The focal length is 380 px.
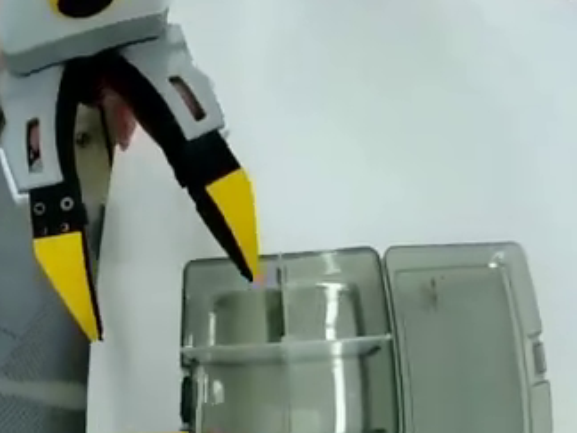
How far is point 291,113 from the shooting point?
33.6 centimetres

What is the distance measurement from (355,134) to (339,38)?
0.510 feet

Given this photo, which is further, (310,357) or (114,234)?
(114,234)

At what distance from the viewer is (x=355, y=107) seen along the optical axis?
0.340m

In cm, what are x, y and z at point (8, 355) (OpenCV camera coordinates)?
(-19.8, 9.7, 20.1)

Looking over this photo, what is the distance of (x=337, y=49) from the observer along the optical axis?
39.0 cm

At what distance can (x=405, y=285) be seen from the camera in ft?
0.729

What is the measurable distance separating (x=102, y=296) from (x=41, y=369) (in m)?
0.079

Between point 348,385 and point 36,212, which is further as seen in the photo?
point 348,385

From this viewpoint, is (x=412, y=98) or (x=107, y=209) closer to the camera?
(x=107, y=209)

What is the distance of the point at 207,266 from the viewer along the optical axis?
0.211m

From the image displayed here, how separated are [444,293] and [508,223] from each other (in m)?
0.114

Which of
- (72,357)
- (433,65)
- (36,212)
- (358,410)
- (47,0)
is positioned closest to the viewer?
(47,0)

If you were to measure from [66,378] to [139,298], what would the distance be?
0.099m

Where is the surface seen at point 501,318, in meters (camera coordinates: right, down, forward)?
(0.145, 0.059, 0.216)

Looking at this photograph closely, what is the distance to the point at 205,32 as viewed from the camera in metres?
0.414

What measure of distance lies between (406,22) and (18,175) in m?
0.469

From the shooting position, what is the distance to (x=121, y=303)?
0.800 feet

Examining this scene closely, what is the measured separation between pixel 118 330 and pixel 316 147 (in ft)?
0.699

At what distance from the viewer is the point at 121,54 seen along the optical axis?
152 millimetres

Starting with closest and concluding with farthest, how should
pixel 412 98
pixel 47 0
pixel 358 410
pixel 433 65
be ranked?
pixel 47 0 → pixel 358 410 → pixel 412 98 → pixel 433 65

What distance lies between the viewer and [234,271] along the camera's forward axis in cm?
21.7

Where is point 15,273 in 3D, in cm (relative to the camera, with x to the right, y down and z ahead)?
(-19.5, 3.7, 21.8)
